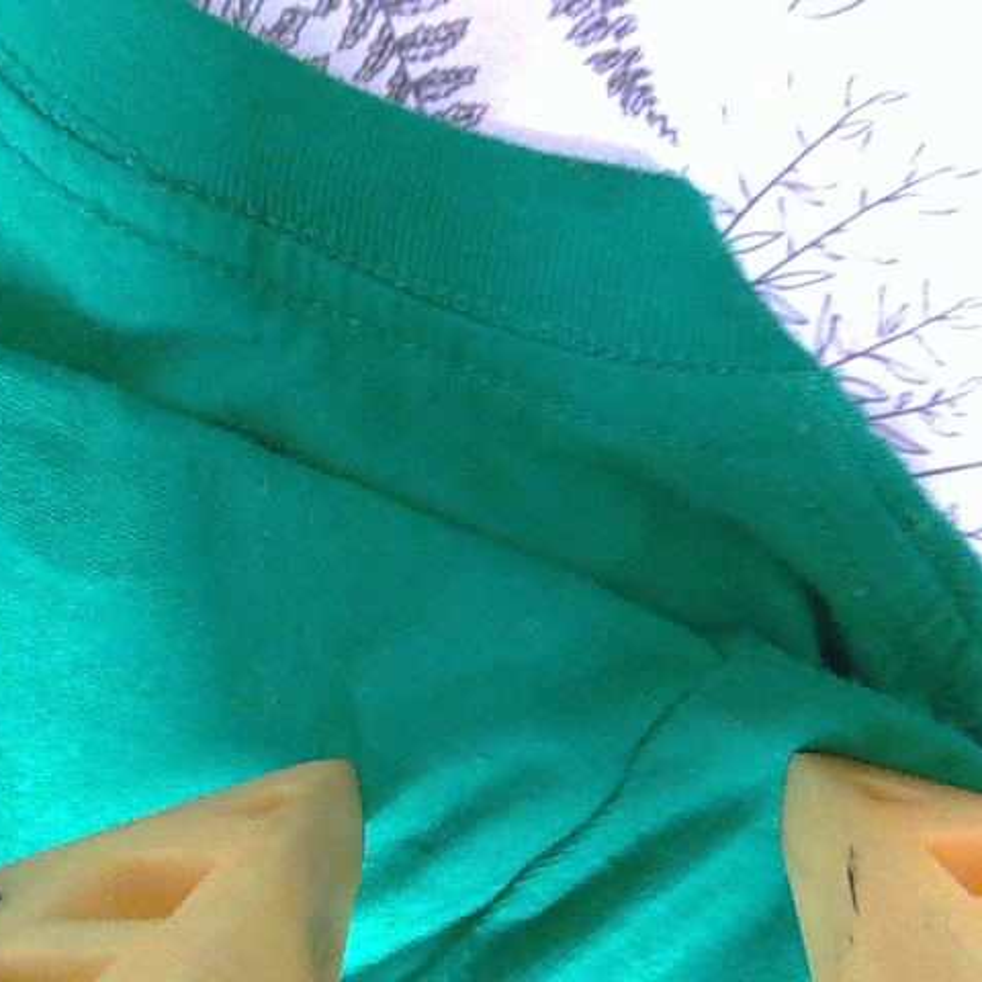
Considering only straight-line distance, is the green t-shirt at (350, 428) within 3 cm of the gripper's fingertips? True or false?
false
Hey, the place where the green t-shirt at (350, 428) is: how would the ribbed hem at (438, 209) have to move to get there, in the camera's left/right, up/down and forward/back? Report lengths in centimeters.
1.1 left, 2.3 down, 0.7 forward
